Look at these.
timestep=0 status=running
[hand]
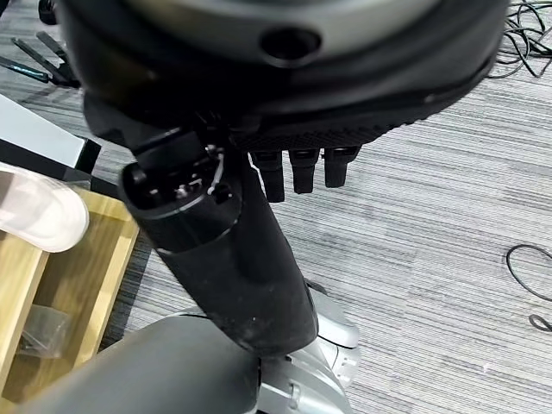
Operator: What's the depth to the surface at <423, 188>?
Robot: 59.1 centimeters.
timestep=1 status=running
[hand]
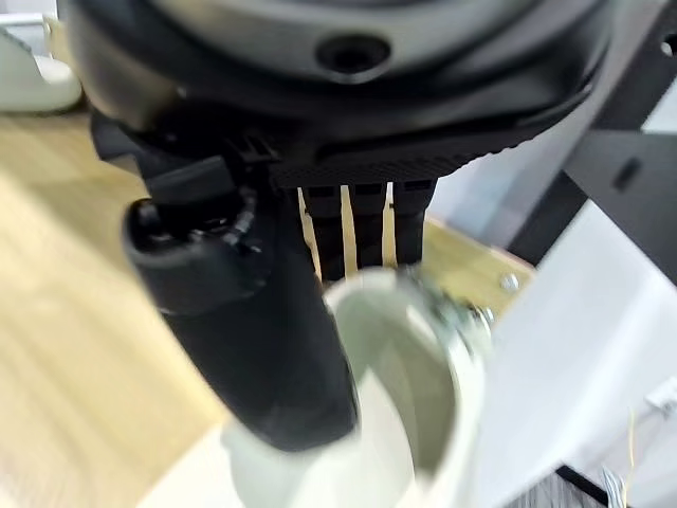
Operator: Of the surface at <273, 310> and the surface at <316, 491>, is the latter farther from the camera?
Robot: Yes.
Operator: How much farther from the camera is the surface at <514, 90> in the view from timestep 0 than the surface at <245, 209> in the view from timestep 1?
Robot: 53.6 centimeters.
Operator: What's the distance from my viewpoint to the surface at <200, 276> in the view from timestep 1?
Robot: 5.6 centimeters.
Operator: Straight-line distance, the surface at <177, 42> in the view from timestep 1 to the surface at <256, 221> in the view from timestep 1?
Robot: 2.8 centimeters.
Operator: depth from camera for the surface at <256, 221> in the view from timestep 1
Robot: 5.9 centimeters.
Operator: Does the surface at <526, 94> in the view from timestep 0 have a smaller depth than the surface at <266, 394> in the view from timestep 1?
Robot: No.
